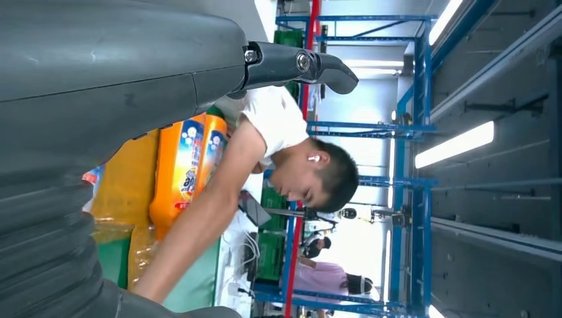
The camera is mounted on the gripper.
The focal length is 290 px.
Question: The spot at pixel 343,298: less than 3 feet from camera? Return a boolean.
Answer: false

